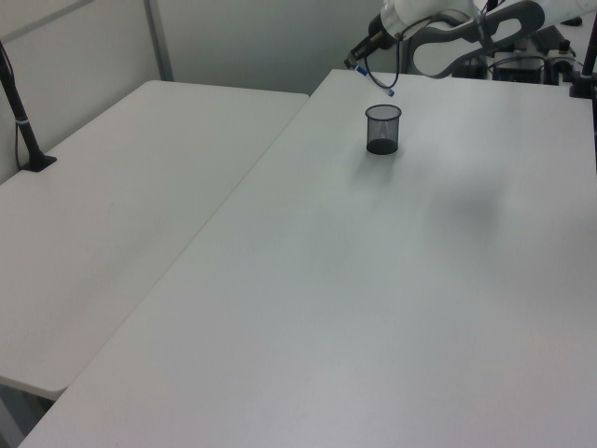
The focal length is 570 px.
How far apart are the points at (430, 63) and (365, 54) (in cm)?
25.8
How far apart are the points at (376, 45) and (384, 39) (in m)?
0.03
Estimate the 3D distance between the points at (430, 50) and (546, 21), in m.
0.20
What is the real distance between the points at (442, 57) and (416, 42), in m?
0.06
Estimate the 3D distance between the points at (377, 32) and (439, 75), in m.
0.20
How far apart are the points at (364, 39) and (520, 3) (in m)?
0.40
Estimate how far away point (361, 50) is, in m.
1.27
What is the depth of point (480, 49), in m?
1.03
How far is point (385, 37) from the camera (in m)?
1.22
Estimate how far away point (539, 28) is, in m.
0.98
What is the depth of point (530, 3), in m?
0.95
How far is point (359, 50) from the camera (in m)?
1.27
